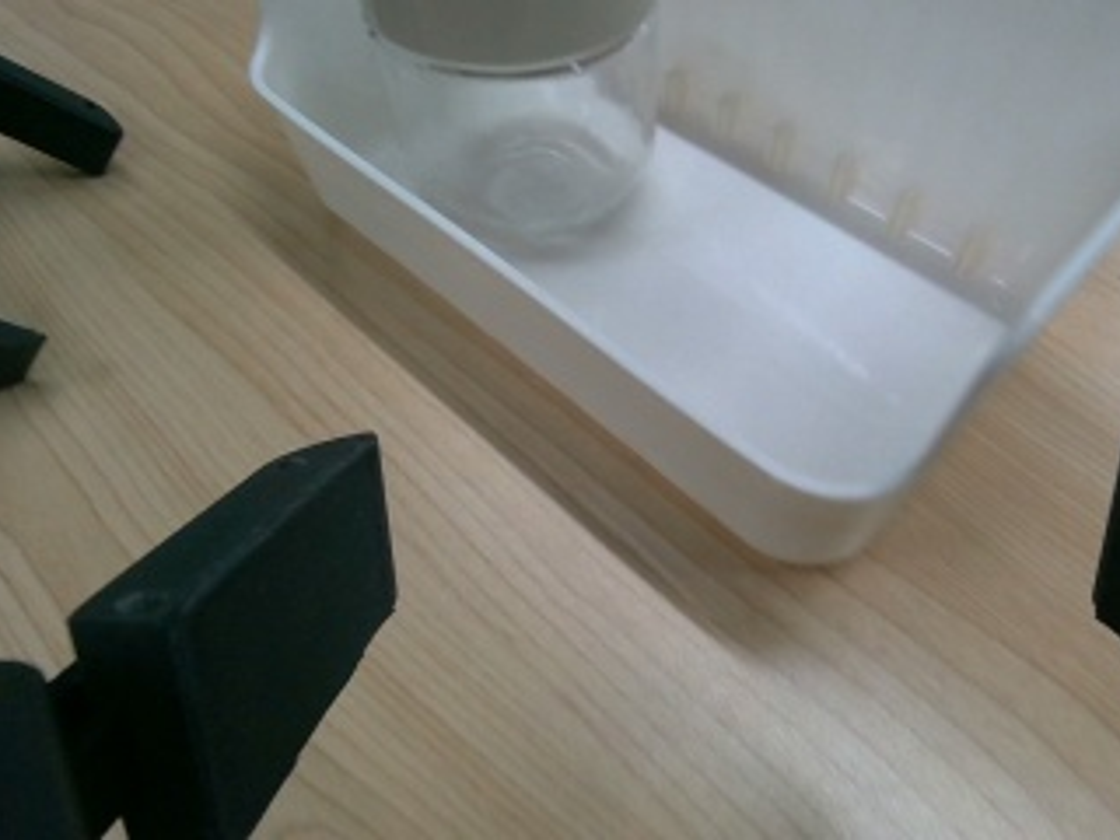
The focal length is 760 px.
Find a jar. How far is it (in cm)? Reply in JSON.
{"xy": [512, 124], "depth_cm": 20.0}
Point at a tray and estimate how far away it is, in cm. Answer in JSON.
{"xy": [915, 404], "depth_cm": 21.9}
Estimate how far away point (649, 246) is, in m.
0.251
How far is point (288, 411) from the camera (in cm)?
21.1
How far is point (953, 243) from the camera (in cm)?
24.1
